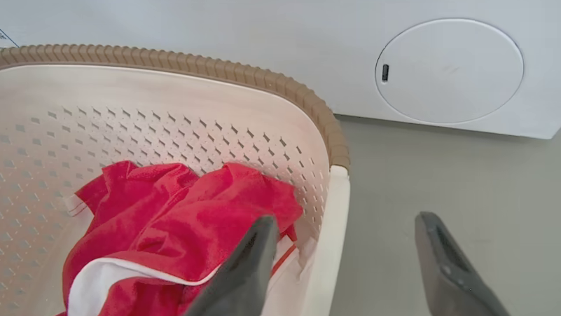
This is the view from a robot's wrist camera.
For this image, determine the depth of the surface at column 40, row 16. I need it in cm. 31.7
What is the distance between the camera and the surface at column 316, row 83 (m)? 0.280
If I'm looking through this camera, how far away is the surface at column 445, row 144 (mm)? 310
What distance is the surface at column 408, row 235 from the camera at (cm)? 28.2
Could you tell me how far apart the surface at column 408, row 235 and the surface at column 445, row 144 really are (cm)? 9.7
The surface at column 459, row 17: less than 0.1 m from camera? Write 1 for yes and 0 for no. 0
